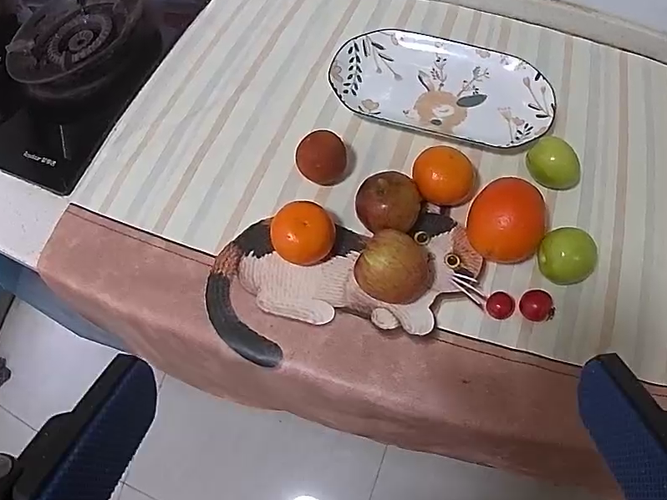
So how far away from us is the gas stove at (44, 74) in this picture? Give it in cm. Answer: 64.5 cm
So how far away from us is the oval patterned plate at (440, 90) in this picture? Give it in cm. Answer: 62.6 cm
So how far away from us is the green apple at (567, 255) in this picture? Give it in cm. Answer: 46.6 cm
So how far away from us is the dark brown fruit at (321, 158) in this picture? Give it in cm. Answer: 53.3 cm
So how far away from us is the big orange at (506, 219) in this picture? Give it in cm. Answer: 47.2 cm
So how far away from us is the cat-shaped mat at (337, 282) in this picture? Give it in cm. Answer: 50.9 cm
